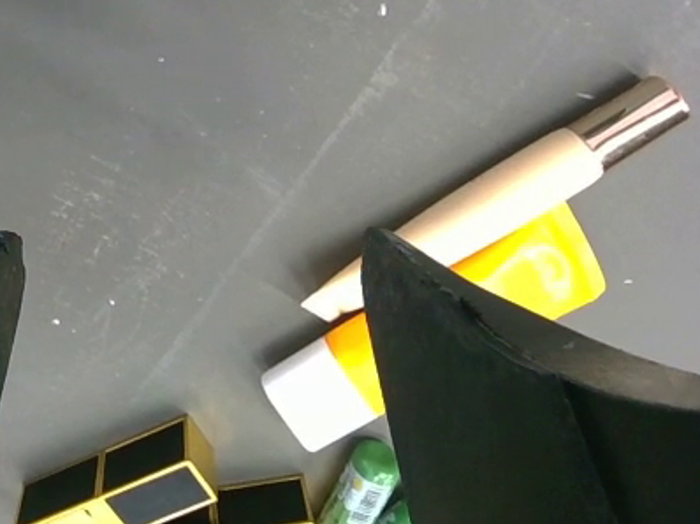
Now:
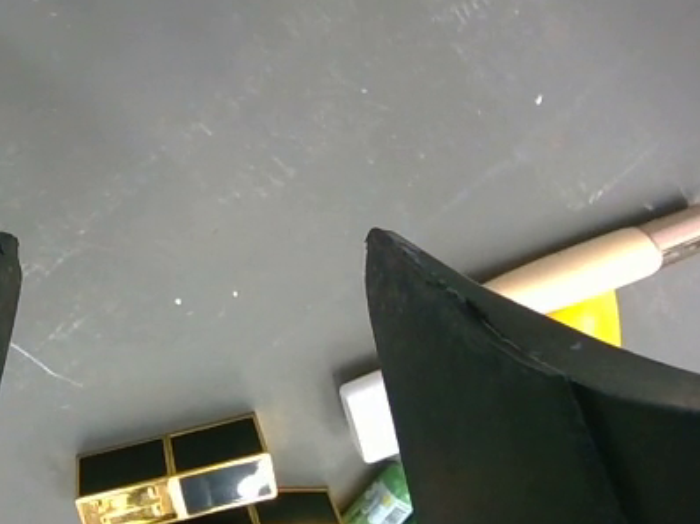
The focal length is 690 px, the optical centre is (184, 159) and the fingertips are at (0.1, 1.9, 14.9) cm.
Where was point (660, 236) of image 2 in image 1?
[596, 138]
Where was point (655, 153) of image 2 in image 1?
[569, 29]
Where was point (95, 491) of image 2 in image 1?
[33, 520]
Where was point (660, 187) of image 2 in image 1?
[592, 68]
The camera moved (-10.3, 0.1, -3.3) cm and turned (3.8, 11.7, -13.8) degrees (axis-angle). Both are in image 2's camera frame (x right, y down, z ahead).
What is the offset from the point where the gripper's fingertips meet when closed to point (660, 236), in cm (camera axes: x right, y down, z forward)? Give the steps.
In image 1: (596, 138)
Lens distortion: small
Without the rotation = (596, 138) rotated by (-3.8, -11.7, 13.8) degrees = (415, 258)
Shift in x = 415 - 660 = -245 px
Pixels from centre = 415 - 184 = 231 px
Depth = (focal length * move right - pixels from centre * move ahead) / shift = (690 * (-10.3) - 231 * (-3.3)) / (-245) = (-7107 - (-762.3)) / (-245) = -6344.7 / (-245) = 25.9 cm
Right of the camera ≈ 18.1 cm
Down from the camera ≈ 2.9 cm
From the fingertips = (right, down, depth) - fingertips = (18.1, 2.9, 25.9) - (0.1, 1.9, 14.9) = (18.0, 1.0, 11.0) cm
Between the fingers? no
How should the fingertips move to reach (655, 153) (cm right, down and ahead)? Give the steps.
In image 1: (569, 29)
Lens distortion: small
Without the rotation = (569, 29) rotated by (-3.8, -11.7, 13.8) degrees = (413, 155)
Shift in x = 413 - 655 = -242 px
Pixels from centre = 413 - 184 = 229 px
Depth = (focal length * move right - pixels from centre * move ahead) / shift = (690 * (-10.3) - 229 * (-3.3)) / (-242) = (-7107 - (-755.7)) / (-242) = -6351.3 / (-242) = 26.2 cm
Right of the camera ≈ 18.1 cm
Down from the camera ≈ -0.2 cm
From the fingertips = (right, down, depth) - fingertips = (18.1, -0.2, 26.2) - (0.1, 1.9, 14.9) = (18.0, -2.1, 11.3) cm
Between the fingers? no
